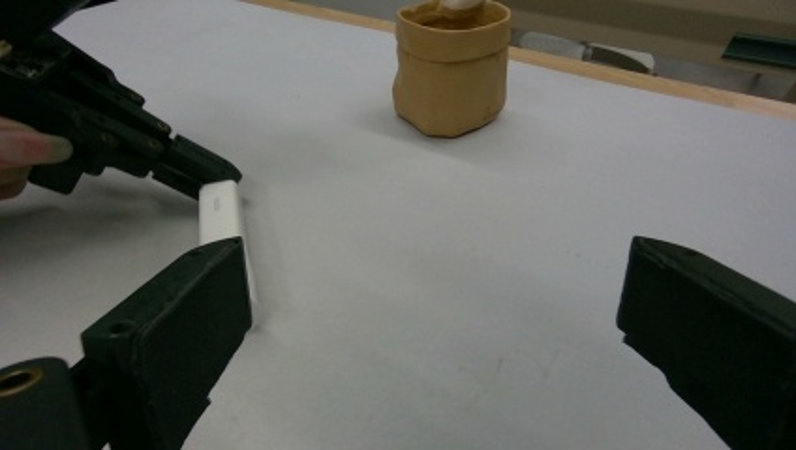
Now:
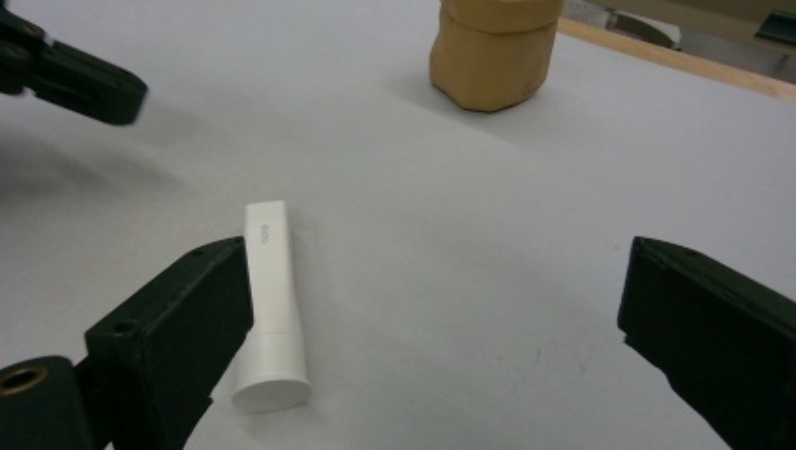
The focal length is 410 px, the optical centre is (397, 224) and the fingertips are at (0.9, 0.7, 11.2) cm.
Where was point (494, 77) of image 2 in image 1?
[452, 104]
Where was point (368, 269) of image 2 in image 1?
[332, 290]
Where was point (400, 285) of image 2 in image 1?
[363, 304]
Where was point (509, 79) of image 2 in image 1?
[468, 105]
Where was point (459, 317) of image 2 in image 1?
[421, 331]
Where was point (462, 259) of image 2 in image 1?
[426, 276]
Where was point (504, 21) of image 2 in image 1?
[454, 51]
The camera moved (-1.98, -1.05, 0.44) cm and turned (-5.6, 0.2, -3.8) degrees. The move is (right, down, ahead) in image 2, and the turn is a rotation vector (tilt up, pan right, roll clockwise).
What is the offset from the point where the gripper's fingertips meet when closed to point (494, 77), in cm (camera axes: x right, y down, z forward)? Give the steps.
Same point in image 1: (452, 104)
Lens distortion: small
With the camera's turn undone = (452, 104) rotated by (5.6, -0.2, 3.8) degrees = (462, 63)
Parallax in x = 462 - 494 = -32 px
Pixels from centre = 462 - 397 = 65 px
Depth = (focal length * move right - pixels from centre * move ahead) / parallax = (410 * (-1.98) - 65 * 0.44) / (-32) = (-811.8 - 28.6) / (-32) = -840.4 / (-32) = 26.3 cm
Right of the camera = (x - centre x) * depth / focal length = (494 - 397) * 26.3 / 410 = 6.2 cm
Down from the camera = (y - centre y) * depth / focal length = (77 - 224) * 26.3 / 410 = -9.4 cm
Offset = (right, down, depth) - fingertips = (6.2, -9.4, 26.3) - (0.9, 0.7, 11.2) = (5.3, -10.1, 15.1) cm
Is that point where the fingertips would close? no
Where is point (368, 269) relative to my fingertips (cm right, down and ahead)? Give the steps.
Same point in image 1: (332, 290)
Lens distortion: small
With the camera's turn undone = (332, 290) rotated by (5.6, -0.2, 3.8) degrees = (328, 245)
Parallax in x = 328 - 368 = -40 px
Pixels from centre = 328 - 397 = -69 px
Depth = (focal length * move right - pixels from centre * move ahead) / parallax = (410 * (-1.98) - (-69) * 0.44) / (-40) = (-811.8 - (-30.36)) / (-40) = -781.44 / (-40) = 19.5 cm
Right of the camera = (x - centre x) * depth / focal length = (368 - 397) * 19.5 / 410 = -1.4 cm
Down from the camera = (y - centre y) * depth / focal length = (269 - 224) * 19.5 / 410 = 2.1 cm
Offset = (right, down, depth) - fingertips = (-1.4, 2.1, 19.5) - (0.9, 0.7, 11.2) = (-2.3, 1.4, 8.3) cm
Is that point where the fingertips would close? no
